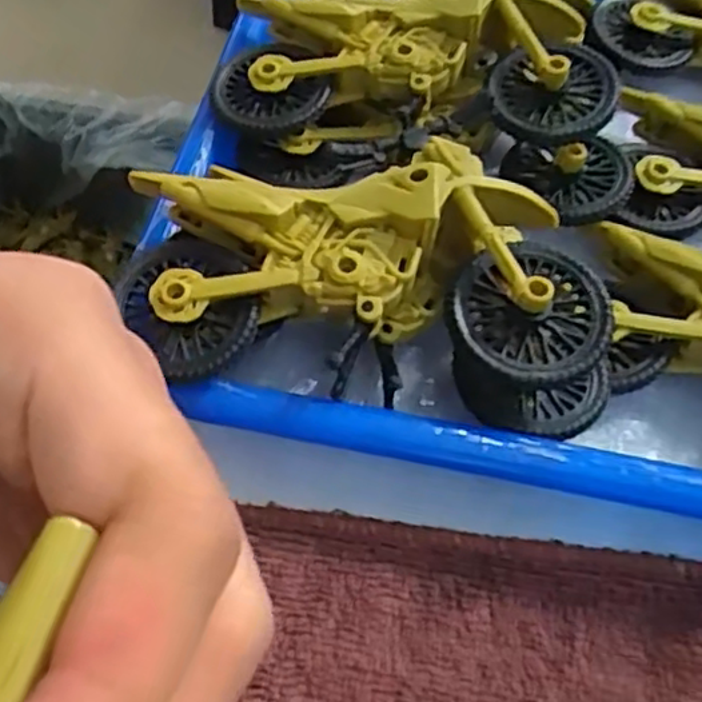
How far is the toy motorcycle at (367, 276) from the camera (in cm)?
20.5
